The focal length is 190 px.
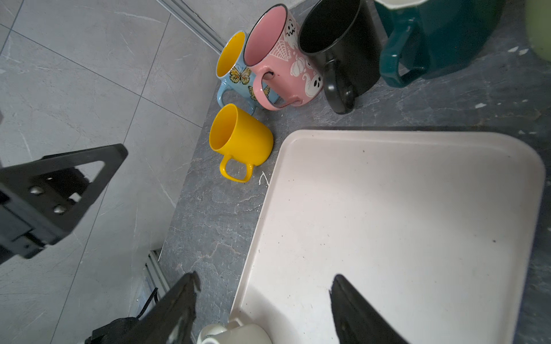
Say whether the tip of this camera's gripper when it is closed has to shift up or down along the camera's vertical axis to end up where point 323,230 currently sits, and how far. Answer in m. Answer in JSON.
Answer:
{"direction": "down", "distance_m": 0.024}

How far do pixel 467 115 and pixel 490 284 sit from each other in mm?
143

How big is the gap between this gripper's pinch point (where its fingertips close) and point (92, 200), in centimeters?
18.7

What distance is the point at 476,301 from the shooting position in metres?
0.156

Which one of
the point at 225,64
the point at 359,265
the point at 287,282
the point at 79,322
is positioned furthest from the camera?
the point at 79,322

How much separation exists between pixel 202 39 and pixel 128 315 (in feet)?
2.991

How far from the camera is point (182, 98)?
66.4cm

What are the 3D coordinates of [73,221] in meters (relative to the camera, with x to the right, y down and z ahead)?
(-0.172, 0.042, 0.176)

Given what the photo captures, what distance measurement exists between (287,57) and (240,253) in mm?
315

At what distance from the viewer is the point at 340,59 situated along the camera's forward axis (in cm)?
22.3

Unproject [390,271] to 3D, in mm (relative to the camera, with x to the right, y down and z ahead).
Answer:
(132, 97, 199)

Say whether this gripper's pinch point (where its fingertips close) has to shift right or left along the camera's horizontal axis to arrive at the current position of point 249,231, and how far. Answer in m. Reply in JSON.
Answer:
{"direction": "left", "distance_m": 0.024}

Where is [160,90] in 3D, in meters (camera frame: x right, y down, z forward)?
(-0.327, -0.244, 0.617)

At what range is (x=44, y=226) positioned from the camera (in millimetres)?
164

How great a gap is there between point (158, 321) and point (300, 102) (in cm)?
32.5

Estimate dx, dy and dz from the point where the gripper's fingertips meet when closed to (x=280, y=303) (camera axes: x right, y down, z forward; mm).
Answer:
(26, 124, 181)

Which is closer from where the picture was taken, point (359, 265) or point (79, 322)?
point (359, 265)

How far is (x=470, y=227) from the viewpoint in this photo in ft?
0.554

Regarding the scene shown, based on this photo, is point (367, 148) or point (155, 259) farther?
point (155, 259)

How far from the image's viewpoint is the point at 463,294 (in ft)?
0.531

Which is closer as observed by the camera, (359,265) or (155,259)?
(359,265)

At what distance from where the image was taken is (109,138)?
550 mm

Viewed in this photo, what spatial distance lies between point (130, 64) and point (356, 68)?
0.617 meters

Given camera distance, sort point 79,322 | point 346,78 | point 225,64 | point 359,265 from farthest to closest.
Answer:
point 79,322 > point 225,64 > point 346,78 > point 359,265

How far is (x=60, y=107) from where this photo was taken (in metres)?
0.478

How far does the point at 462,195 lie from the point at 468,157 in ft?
0.112

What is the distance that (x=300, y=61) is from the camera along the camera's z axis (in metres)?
0.276
